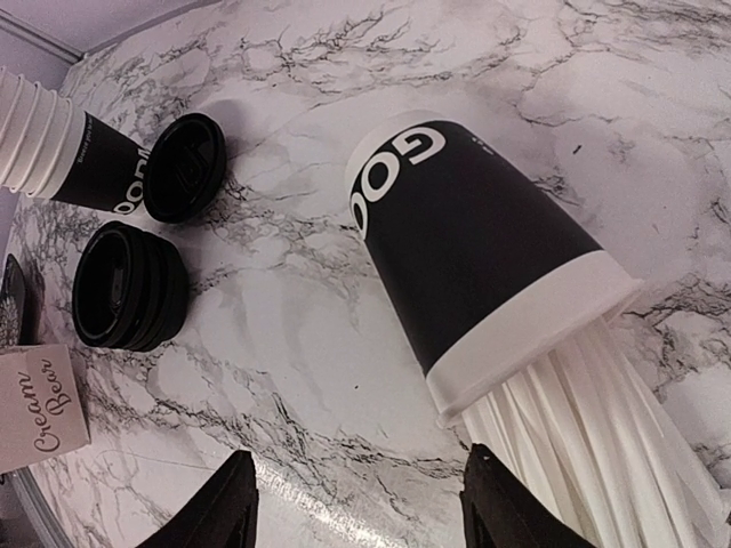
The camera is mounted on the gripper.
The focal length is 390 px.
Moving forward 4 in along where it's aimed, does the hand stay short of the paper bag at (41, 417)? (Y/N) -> Y
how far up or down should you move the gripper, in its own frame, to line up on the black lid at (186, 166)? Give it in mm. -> 36 mm up
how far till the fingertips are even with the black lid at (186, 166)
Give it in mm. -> 245 mm
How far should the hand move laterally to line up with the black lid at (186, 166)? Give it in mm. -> 139 mm to the left
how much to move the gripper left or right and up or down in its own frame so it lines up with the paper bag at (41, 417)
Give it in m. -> 0.296 m to the left; 0.154 m down
